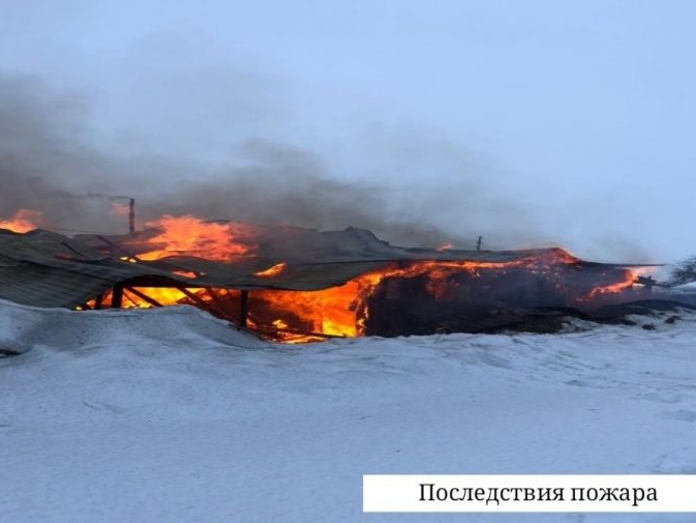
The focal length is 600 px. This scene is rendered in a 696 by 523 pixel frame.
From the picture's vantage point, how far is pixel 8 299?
852 centimetres

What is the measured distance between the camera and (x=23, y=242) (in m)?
13.3

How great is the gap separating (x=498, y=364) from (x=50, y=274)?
7.67 meters

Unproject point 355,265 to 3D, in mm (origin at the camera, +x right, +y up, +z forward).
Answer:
(159, -91, 13109)

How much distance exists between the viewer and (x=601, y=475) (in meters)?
3.99

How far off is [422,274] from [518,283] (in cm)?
300

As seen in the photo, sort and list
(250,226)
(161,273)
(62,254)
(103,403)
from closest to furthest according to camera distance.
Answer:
(103,403) → (161,273) → (62,254) → (250,226)

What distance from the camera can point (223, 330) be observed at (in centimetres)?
943

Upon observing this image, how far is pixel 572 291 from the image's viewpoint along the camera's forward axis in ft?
54.1

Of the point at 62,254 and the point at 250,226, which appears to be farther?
the point at 250,226

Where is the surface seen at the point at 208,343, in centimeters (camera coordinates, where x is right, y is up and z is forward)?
(-201, -118, 863)

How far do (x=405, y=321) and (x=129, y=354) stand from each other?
7.61 metres

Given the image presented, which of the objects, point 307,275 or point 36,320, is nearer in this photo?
point 36,320

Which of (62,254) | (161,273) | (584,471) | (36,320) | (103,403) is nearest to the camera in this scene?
(584,471)

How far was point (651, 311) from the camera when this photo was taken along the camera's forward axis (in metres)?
16.3

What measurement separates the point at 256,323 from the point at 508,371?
6.08 metres

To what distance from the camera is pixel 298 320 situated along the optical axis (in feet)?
44.1

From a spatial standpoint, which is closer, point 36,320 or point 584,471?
point 584,471

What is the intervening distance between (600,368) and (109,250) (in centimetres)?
1223

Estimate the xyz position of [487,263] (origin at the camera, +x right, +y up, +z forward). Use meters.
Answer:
(3.39, -0.05, 14.53)

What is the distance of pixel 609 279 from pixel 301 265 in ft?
30.7

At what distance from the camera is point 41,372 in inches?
263

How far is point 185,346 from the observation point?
8.27 meters
